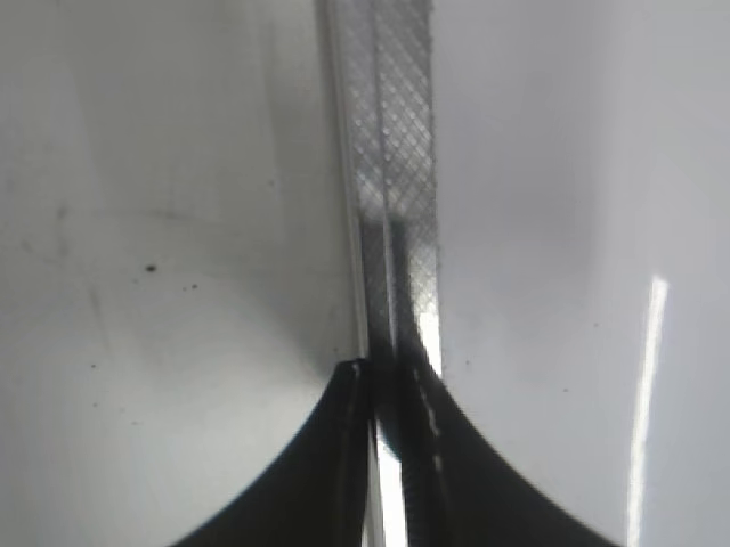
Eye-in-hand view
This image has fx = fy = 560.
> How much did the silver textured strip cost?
I can't tell from the photo.
> Identify whichever of the spot at (437, 413) and the spot at (535, 390) lies farther from the camera.
spot at (535, 390)
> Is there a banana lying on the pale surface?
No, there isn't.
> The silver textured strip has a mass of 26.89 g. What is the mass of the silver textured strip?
26.89 g
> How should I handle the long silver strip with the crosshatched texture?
Grip it gently by its sides and avoid bending it.
> distance from camera to the silver frame strip at (394, 172)? Use cm.
10.5
